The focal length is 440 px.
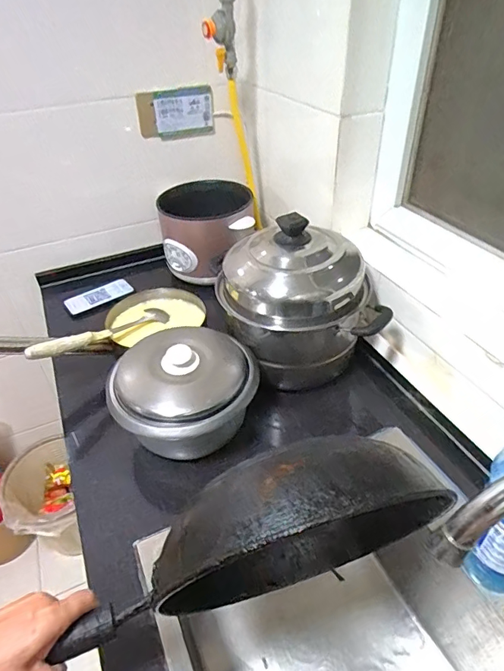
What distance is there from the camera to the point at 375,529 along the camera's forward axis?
0.573m

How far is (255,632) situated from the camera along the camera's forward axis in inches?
27.17

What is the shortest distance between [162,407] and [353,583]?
1.457 feet

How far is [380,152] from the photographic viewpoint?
2.680ft

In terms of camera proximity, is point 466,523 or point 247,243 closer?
point 466,523

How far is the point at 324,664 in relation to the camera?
65.7 centimetres

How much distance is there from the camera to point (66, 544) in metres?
1.226

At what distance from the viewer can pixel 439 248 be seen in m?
0.801

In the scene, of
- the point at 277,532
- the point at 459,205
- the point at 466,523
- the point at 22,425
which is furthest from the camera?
the point at 22,425

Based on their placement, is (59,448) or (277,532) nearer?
(277,532)

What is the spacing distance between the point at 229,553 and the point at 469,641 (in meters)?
0.504

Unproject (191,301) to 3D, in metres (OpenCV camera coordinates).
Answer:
(-0.126, -0.072, 0.930)

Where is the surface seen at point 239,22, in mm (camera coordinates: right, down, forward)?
(-24, -628, 891)

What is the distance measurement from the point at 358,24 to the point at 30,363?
1292 mm

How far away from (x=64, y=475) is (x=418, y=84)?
1.302 metres

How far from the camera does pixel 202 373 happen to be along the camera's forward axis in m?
0.671

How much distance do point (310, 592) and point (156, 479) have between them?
1.069 feet

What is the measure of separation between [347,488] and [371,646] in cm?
46.6

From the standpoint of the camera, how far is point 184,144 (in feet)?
3.551

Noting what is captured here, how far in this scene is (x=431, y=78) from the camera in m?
0.709

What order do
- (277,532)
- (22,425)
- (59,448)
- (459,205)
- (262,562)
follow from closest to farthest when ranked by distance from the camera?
(277,532) < (262,562) < (459,205) < (59,448) < (22,425)

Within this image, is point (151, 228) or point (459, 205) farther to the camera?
point (151, 228)

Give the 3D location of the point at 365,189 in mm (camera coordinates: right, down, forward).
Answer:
(221, -284, 861)
